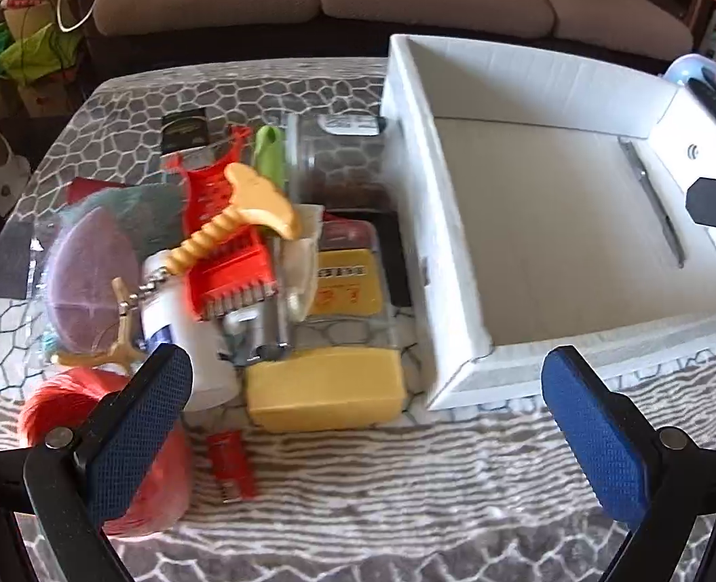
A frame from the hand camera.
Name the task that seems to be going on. Sorting small items into a box
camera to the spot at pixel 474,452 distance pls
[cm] roughly 25.4 centimeters
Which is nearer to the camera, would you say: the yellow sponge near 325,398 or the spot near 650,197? the yellow sponge
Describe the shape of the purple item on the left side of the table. It is oval.
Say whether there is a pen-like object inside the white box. Yes, a slim pen-like object lies inside the white box.
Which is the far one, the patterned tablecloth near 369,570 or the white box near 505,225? the white box
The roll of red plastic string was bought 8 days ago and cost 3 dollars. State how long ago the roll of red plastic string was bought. 8 days ago
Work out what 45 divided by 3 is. 15
